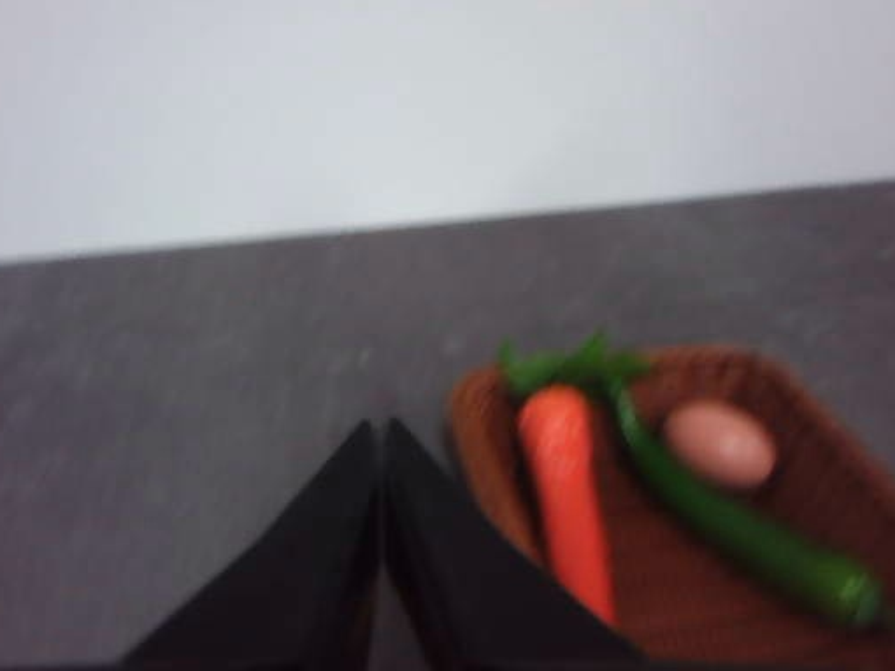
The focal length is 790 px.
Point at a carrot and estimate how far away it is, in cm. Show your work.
Location: (553, 420)
Edges: (539, 510), (596, 503)
Span in the image = sqrt((596 - 539)**2 + (510 - 503)**2) = 57 px
Real span ~ 2.9 cm
Distance = focal length * real span / span in the image = 790 * 2.9 / 57 = 40.2 cm
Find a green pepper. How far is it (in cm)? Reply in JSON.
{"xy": [811, 573], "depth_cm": 36.5}
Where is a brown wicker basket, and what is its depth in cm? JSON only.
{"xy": [690, 605], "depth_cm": 39.0}
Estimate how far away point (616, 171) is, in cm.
79.3
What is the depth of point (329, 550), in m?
0.084
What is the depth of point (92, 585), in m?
0.434
